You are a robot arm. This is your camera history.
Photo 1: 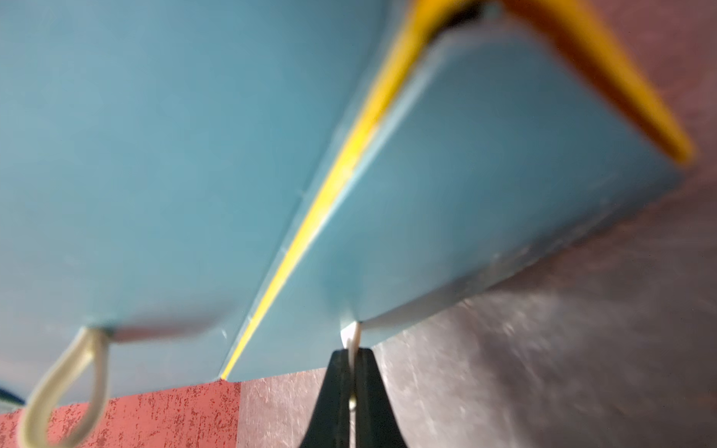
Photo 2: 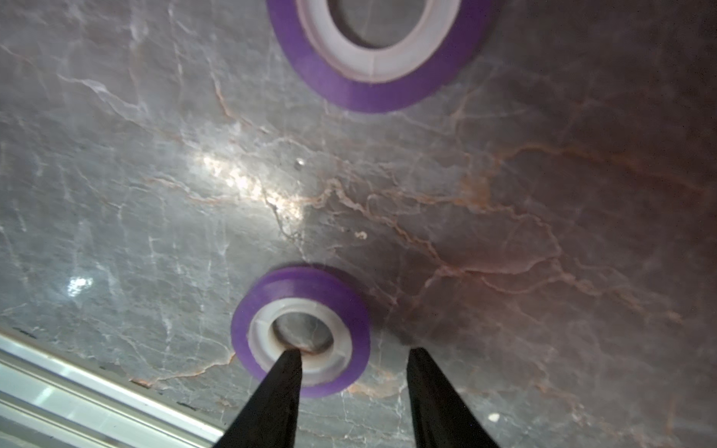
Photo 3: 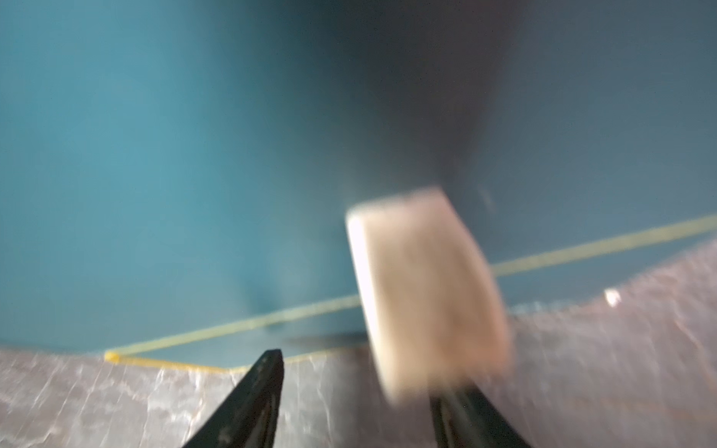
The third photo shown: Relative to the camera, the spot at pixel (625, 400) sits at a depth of 11 centimetres.
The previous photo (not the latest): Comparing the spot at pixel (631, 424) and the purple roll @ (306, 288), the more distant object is the spot at pixel (631, 424).
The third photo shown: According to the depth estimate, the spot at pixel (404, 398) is 12 centimetres from the camera.
